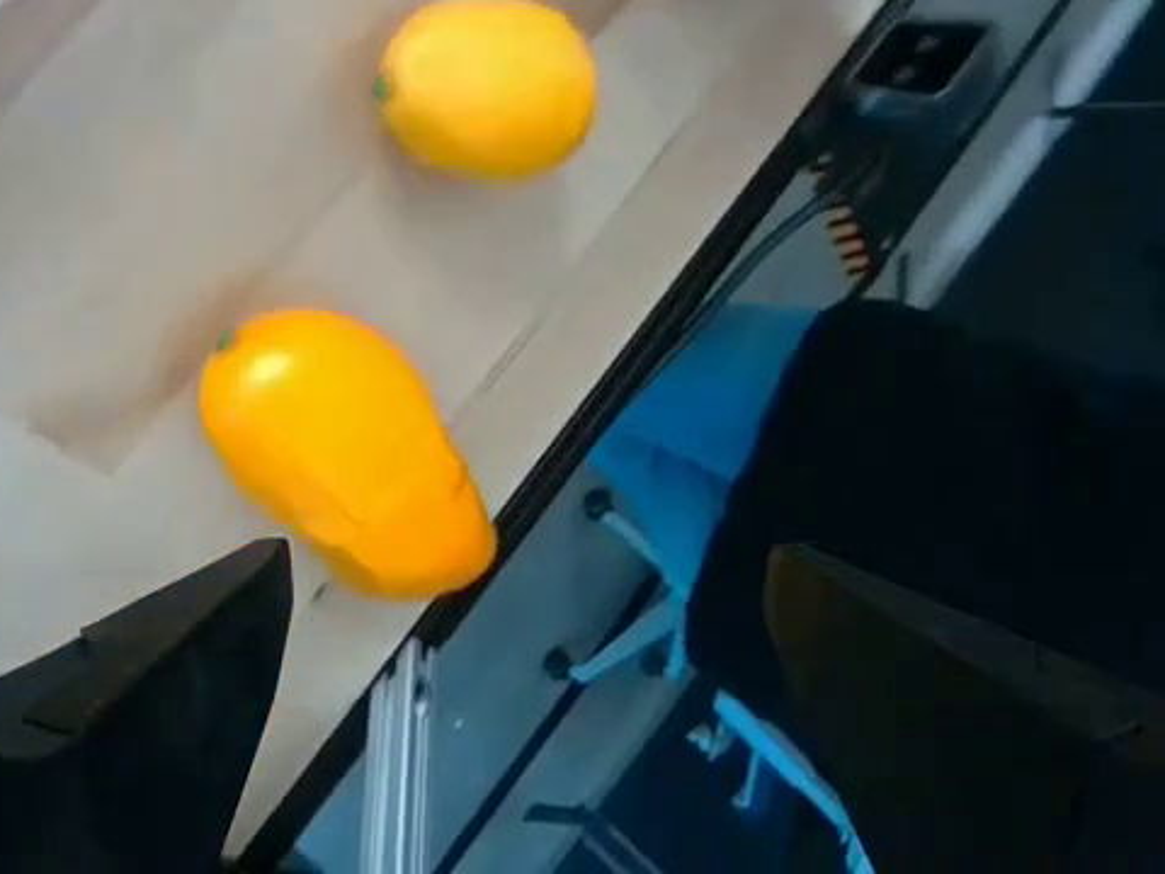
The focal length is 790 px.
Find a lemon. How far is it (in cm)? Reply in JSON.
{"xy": [486, 86], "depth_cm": 19.9}
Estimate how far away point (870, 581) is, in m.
0.092
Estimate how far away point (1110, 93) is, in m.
2.279
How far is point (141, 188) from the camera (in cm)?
19.8
